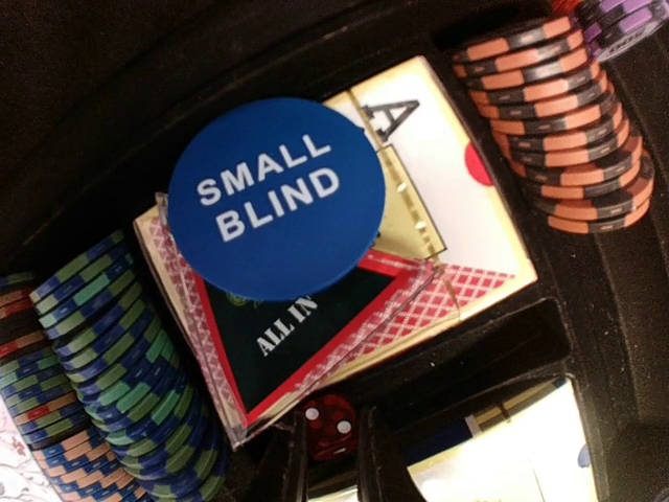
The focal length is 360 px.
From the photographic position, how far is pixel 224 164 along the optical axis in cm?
7.7

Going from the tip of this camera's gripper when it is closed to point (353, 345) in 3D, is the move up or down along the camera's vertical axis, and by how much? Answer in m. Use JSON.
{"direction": "up", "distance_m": 0.028}

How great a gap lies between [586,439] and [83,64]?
18.0cm

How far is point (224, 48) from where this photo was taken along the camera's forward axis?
73 millimetres

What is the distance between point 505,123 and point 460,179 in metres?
0.018

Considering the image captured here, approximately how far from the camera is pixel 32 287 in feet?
0.305

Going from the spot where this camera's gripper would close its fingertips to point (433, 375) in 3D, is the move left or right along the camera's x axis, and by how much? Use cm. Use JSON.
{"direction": "right", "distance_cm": 3.1}

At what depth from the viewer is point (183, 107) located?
0.074 meters

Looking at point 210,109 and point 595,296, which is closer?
point 210,109

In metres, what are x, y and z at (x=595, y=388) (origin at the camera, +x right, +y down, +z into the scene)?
(0.093, 0.050, 0.095)

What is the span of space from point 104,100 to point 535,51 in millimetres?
106

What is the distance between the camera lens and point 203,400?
9.3 centimetres

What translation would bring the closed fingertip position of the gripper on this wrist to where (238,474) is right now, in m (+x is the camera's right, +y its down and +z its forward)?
(-0.035, 0.033, 0.017)

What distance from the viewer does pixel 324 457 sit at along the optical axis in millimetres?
90

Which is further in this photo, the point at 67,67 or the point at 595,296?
the point at 595,296

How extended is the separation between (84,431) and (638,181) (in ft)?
0.574

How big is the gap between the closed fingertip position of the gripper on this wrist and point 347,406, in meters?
0.009

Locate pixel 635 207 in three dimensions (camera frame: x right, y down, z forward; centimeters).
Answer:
(7.0, -0.9, 6.1)

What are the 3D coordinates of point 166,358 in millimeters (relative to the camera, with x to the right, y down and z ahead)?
(-46, 31, 89)

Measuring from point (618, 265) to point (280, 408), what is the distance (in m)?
0.115

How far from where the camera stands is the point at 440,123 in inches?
3.21

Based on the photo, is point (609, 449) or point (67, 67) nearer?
point (67, 67)

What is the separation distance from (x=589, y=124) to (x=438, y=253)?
0.159 feet

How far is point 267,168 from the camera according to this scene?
0.076m

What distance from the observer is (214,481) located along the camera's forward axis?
0.084 meters
